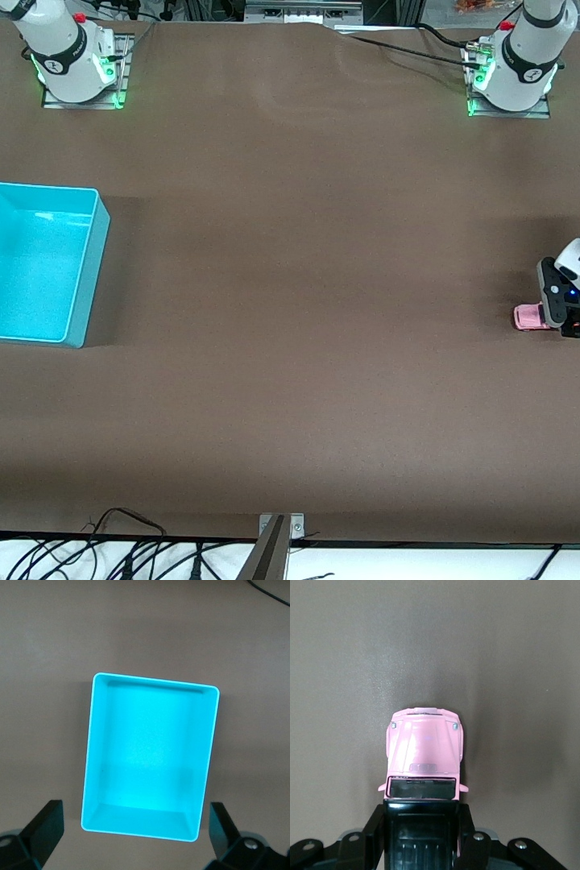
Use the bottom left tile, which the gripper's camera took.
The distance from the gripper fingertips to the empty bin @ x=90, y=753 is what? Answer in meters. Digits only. 0.352
